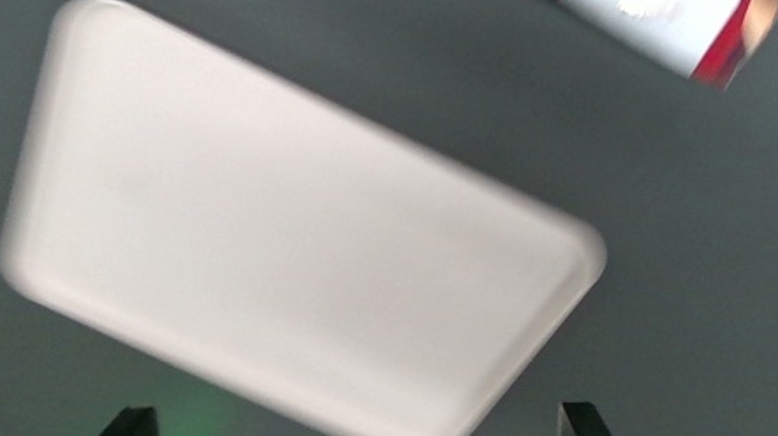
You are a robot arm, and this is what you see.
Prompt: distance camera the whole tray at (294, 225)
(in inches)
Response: approximately 19.1 in

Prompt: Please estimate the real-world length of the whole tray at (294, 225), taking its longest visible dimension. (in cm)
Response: approximately 39.9 cm

